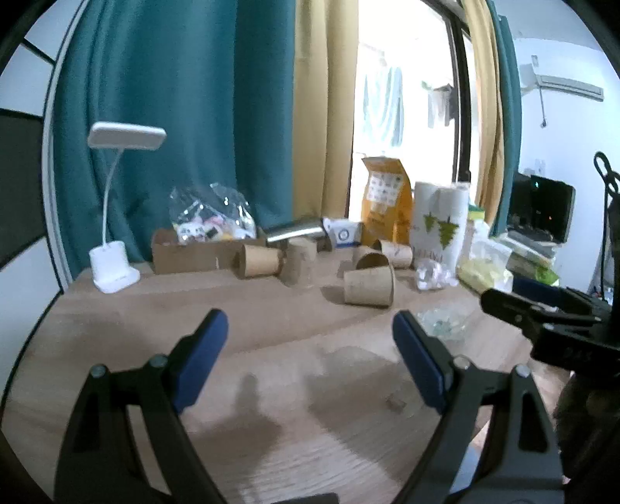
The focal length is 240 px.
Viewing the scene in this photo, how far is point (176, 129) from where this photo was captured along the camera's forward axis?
17.15 inches

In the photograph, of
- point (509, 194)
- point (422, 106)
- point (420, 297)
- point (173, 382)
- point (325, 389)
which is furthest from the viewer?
point (422, 106)

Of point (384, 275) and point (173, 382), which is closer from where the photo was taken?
point (173, 382)

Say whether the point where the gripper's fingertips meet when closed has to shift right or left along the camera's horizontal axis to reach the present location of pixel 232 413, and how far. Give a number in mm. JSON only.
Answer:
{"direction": "left", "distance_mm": 76}

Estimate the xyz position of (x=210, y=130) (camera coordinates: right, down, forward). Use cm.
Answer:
(-23.9, -29.8, 49.6)

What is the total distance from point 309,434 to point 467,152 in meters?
1.477

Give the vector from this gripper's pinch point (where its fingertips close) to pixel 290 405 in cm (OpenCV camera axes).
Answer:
(-1.8, 12.5, 8.0)

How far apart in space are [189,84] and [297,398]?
2.102ft

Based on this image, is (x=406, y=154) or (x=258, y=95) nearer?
(x=258, y=95)

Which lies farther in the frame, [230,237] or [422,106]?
[422,106]

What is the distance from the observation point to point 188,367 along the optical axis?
7.2 centimetres

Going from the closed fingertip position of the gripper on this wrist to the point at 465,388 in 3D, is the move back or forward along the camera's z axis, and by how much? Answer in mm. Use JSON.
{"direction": "back", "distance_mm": 74}

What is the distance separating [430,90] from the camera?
162.6 centimetres

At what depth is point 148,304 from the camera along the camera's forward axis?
0.343 metres

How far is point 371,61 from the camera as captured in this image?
141.3cm

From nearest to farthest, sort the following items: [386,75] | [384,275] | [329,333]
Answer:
[329,333] → [384,275] → [386,75]

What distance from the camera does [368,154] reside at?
1.712m

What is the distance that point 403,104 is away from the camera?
56.44 inches

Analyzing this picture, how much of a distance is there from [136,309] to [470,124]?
5.404ft

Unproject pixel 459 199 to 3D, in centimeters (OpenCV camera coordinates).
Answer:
(32.8, -11.5, 43.4)

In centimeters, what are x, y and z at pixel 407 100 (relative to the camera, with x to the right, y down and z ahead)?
(76.9, -118.2, 146.5)

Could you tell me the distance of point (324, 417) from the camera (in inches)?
7.77

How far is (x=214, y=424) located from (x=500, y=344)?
1.384 feet

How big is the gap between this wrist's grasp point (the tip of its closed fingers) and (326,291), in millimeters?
322

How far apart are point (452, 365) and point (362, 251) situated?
1.387 feet

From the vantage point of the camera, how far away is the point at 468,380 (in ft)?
0.197

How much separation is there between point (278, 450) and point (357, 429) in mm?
79
